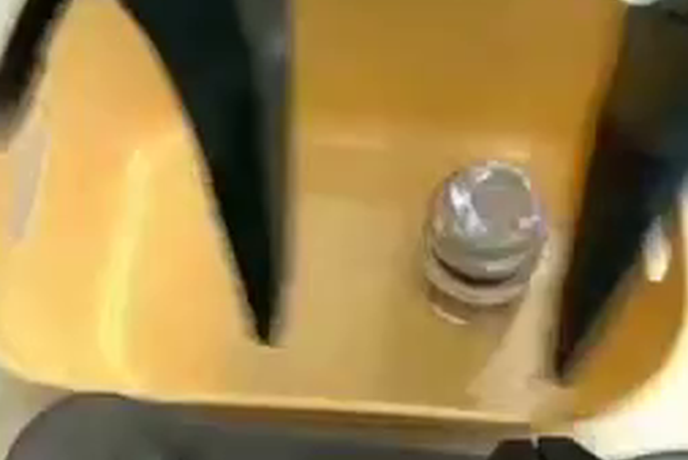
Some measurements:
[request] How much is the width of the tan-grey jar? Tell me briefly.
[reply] Width-wise, the tan-grey jar comes in at 1.6 inches.
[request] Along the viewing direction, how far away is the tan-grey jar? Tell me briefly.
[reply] Relative to the camera, the tan-grey jar sits at a depth of 11.1 inches.
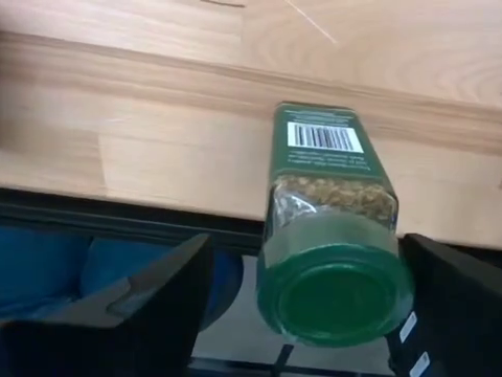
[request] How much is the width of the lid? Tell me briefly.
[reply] Width-wise, the lid comes in at 1.6 inches.
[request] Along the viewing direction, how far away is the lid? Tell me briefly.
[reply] Relative to the camera, the lid sits at a depth of 3.7 inches.
